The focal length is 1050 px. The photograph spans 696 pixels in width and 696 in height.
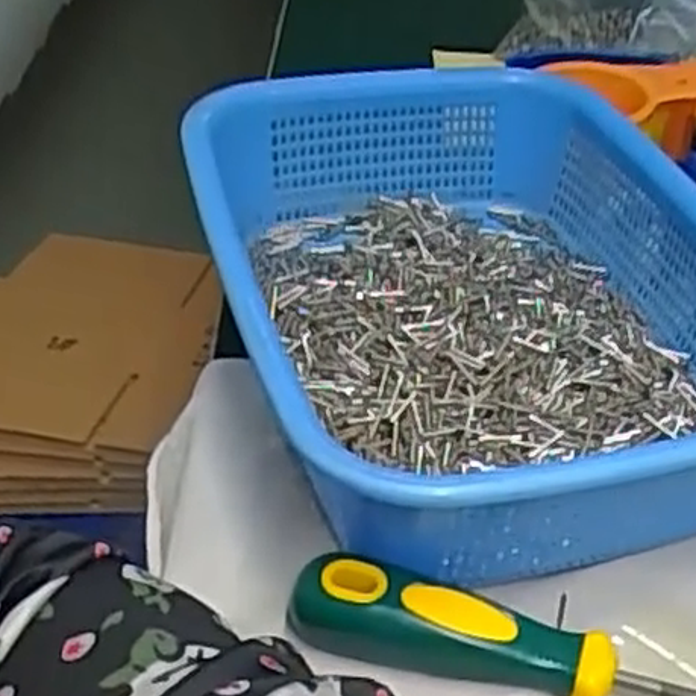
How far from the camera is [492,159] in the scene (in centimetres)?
56.7

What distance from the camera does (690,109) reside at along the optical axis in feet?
1.92

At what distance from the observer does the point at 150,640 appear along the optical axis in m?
0.28

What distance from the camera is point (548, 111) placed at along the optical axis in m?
0.53

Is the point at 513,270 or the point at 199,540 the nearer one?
the point at 199,540

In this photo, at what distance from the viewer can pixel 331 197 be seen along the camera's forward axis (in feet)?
1.83

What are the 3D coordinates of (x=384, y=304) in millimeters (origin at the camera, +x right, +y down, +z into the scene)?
(17, -19, 473)

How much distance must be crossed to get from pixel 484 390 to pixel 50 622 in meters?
0.20

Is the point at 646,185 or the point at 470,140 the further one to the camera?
the point at 470,140

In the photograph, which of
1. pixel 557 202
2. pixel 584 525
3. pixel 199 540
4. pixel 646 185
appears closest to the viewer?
pixel 584 525

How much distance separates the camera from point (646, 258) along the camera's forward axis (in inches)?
19.34

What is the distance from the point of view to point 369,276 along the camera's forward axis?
489 mm

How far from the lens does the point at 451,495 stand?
30.7cm

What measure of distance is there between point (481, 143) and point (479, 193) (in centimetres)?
3.4

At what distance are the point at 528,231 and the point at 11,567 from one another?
0.33 meters

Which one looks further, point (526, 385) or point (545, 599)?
point (526, 385)

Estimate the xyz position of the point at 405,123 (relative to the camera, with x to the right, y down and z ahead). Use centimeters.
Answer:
(3.1, -11.2, 54.2)

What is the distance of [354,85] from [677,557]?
277 mm

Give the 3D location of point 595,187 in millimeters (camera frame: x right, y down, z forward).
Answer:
(123, -80, 520)

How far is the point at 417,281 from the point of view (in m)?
0.49

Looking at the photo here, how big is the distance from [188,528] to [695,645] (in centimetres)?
19.3

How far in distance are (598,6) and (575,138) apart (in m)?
0.33

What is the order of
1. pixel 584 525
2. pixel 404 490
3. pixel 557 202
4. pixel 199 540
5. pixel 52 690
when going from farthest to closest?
pixel 557 202, pixel 199 540, pixel 584 525, pixel 404 490, pixel 52 690
